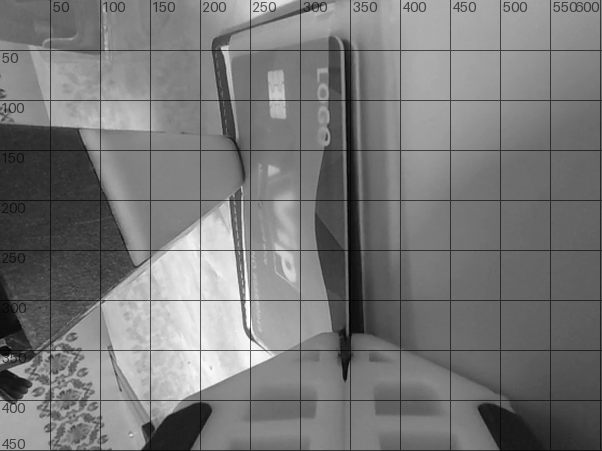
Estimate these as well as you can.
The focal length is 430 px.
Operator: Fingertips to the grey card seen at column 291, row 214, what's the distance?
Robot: 0.035 metres
